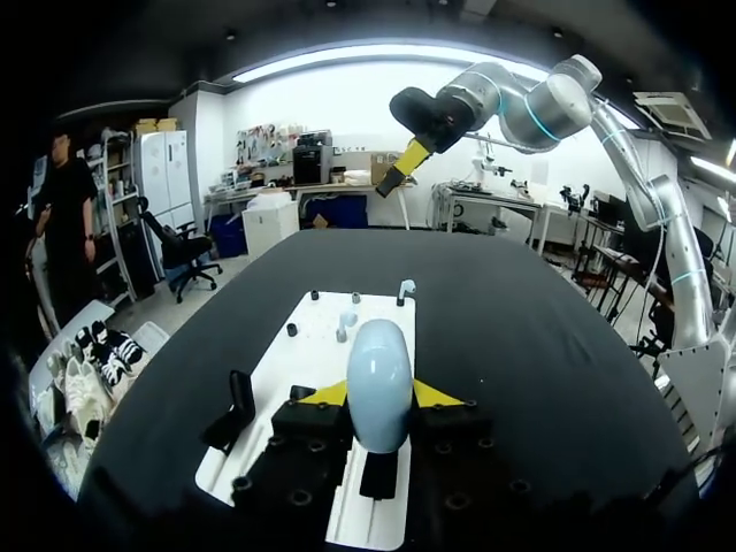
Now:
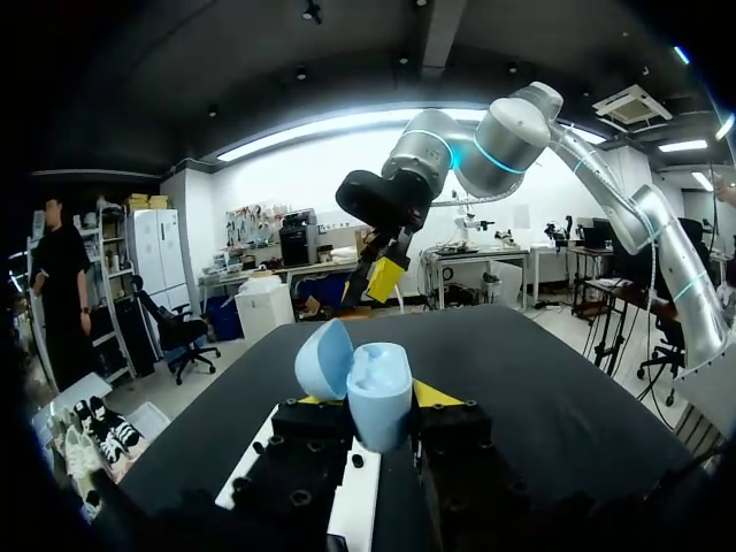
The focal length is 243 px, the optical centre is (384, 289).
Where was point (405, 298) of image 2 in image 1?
[412, 227]
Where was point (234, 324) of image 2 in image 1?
[238, 241]
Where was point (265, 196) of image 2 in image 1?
[279, 114]
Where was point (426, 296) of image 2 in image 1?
[433, 228]
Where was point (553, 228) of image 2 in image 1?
[569, 191]
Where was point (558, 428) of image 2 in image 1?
[565, 346]
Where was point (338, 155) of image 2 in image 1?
[364, 81]
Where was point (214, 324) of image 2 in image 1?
[218, 242]
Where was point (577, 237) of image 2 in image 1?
[591, 207]
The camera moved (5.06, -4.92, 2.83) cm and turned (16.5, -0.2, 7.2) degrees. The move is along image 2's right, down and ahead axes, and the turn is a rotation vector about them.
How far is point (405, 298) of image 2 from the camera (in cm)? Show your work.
Match in image 1: (412, 227)
Lens distortion: small
Corrected for the turn = (412, 227) rotated by (-16.5, 0.2, -7.2) degrees = (409, 295)
Disparity in x = 409 - 405 = 4 px, too small to triangulate
Depth ≈ 319.3 cm
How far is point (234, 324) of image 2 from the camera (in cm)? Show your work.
Match in image 1: (238, 241)
Lens distortion: too large to triangulate
Depth ≈ 256.0 cm
